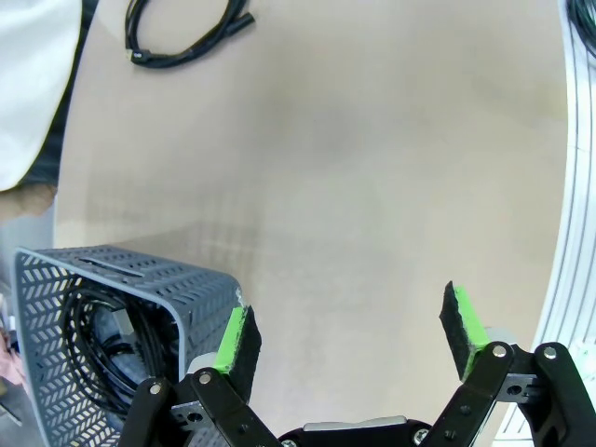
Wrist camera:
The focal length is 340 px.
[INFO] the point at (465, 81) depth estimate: 27.0 cm
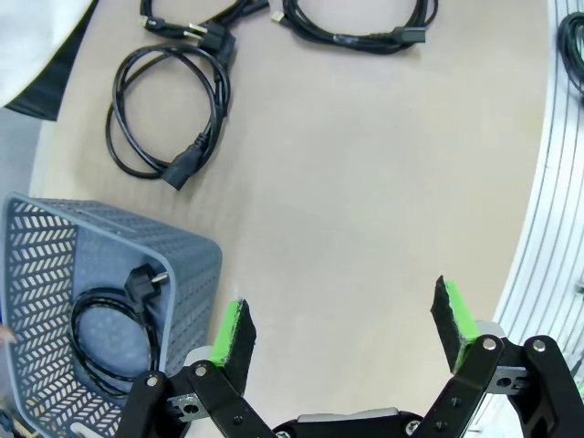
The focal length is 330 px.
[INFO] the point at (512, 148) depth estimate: 29.2 cm
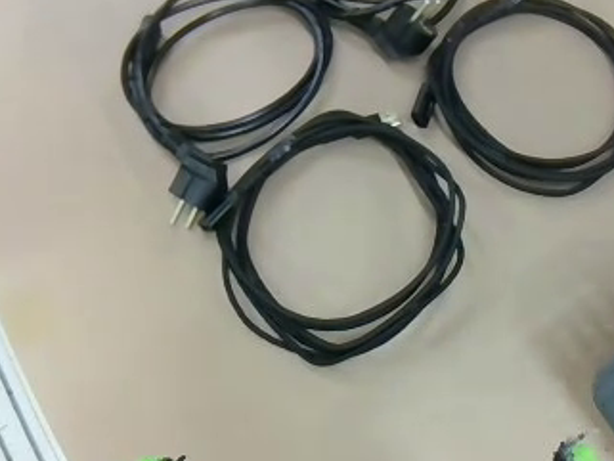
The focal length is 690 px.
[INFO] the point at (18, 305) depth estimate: 47.6 cm
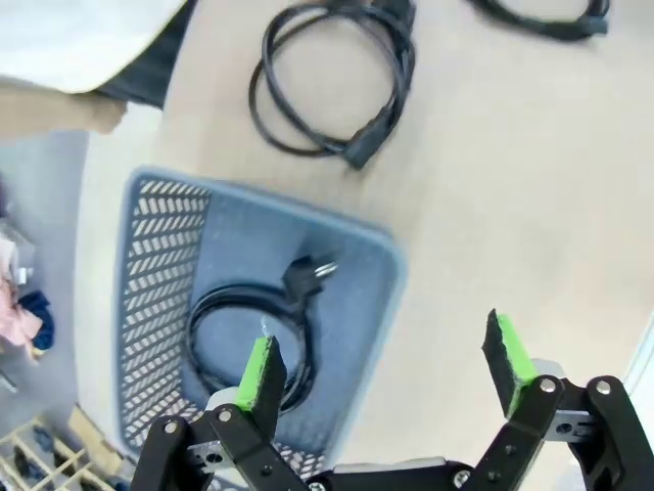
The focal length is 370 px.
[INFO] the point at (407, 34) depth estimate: 28.8 cm
